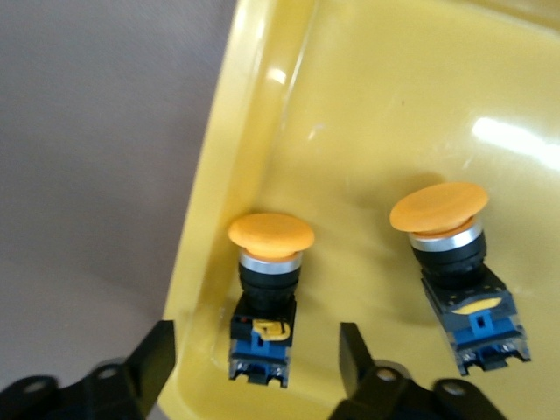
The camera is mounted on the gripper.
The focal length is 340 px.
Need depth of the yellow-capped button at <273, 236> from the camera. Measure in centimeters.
The camera is 14.8 cm from the yellow-capped button at <273, 236>.
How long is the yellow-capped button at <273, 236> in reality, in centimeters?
I make the yellow-capped button at <273, 236> about 3.8 cm.
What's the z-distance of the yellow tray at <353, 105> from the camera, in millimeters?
Its depth is about 155 mm.
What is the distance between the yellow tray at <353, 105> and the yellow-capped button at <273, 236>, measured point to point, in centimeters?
Just about 7.0 cm.
